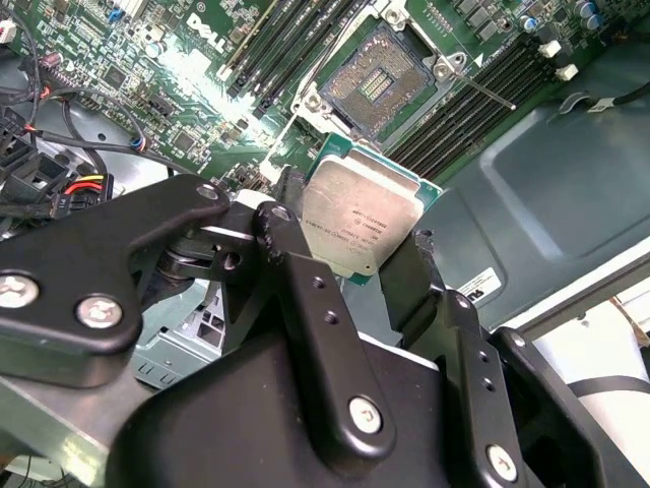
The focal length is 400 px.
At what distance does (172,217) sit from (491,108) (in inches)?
9.81

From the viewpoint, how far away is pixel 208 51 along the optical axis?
25.4 centimetres

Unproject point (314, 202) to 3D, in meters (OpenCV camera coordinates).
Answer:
(-0.003, -0.014, 0.147)

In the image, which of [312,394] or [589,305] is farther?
[589,305]

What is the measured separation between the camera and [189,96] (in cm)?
27.1

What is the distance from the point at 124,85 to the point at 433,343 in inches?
10.33

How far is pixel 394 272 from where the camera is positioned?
150mm

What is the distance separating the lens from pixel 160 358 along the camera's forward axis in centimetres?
30.3

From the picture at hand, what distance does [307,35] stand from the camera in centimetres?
24.7

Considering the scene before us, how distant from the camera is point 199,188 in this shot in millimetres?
107

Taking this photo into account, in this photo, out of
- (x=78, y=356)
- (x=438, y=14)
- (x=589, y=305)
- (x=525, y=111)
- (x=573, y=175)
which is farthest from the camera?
(x=525, y=111)

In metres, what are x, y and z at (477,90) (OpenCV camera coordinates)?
(0.103, -0.100, 0.266)

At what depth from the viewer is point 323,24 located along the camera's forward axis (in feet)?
0.801

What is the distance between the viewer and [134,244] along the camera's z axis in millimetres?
79

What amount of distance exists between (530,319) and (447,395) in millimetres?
113

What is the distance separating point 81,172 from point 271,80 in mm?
156

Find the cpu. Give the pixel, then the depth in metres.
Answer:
(361, 218), 0.149 metres

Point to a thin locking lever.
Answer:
[477, 85]

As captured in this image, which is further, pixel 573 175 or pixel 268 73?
pixel 268 73
